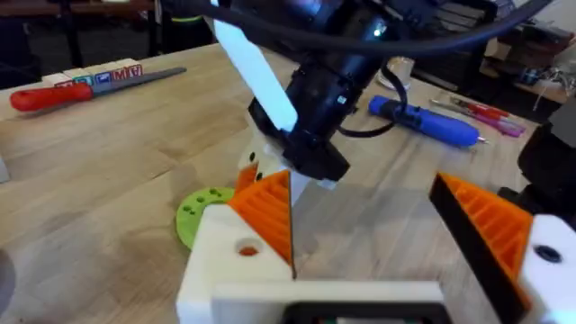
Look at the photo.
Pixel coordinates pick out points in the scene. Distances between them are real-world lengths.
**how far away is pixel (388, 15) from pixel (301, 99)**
About 8.6 cm.

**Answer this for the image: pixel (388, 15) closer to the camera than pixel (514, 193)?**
Yes.

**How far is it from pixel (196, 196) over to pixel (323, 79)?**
About 19.9 cm.

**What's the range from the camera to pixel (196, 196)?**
About 36.7 cm.

